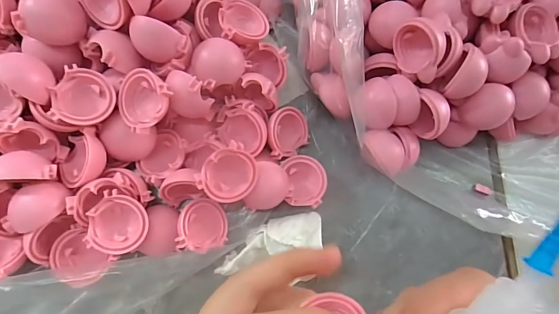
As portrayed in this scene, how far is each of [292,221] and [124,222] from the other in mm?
92

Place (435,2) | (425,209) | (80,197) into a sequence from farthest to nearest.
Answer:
(425,209), (435,2), (80,197)

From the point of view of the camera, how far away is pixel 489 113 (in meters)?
0.196

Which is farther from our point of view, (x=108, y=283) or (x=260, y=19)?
(x=260, y=19)

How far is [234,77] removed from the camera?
0.630 ft

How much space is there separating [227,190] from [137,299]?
0.261 ft

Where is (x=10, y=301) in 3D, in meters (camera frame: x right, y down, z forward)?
(-0.136, 0.073, 0.175)

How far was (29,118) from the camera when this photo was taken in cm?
17.2

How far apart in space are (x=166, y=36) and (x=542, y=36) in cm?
21.4

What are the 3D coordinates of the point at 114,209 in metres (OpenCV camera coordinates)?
(-0.087, 0.028, 0.182)

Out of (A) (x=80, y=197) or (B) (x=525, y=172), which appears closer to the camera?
(A) (x=80, y=197)

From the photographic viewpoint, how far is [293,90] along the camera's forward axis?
8.93 inches

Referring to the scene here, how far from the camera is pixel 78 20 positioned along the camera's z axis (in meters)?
0.181

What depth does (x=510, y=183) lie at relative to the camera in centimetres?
22.9

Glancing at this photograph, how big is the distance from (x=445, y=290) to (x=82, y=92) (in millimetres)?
191

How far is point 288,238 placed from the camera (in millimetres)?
198

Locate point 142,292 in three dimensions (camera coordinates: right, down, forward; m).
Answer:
(-0.076, 0.075, 0.191)

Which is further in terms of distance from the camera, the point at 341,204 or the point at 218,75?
the point at 341,204

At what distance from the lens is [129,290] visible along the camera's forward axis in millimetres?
188

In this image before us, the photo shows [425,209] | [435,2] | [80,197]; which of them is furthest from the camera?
[425,209]

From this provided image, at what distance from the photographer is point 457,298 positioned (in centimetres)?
11.3

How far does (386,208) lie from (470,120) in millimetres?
72

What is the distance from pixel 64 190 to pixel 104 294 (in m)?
0.058
